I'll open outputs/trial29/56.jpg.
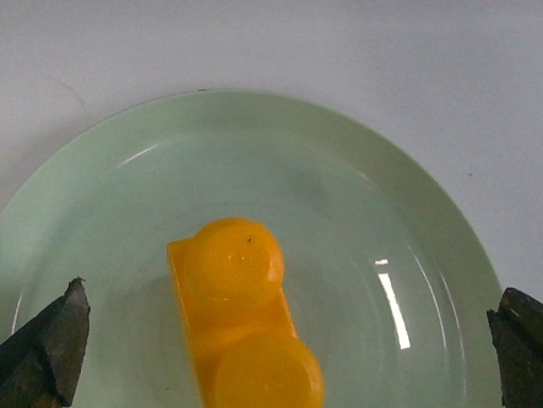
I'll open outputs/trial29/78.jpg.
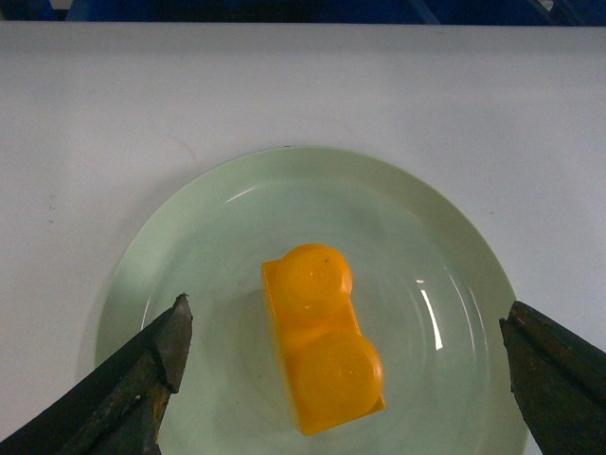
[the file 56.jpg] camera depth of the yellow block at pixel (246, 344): 122 millimeters
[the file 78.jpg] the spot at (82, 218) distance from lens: 188 millimeters
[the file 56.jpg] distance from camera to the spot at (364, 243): 198 millimeters
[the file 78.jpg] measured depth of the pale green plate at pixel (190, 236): 183 millimeters
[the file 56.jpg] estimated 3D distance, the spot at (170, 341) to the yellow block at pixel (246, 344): 58 millimeters
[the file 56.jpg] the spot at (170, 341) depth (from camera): 170 millimeters
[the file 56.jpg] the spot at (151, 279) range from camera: 177 millimeters
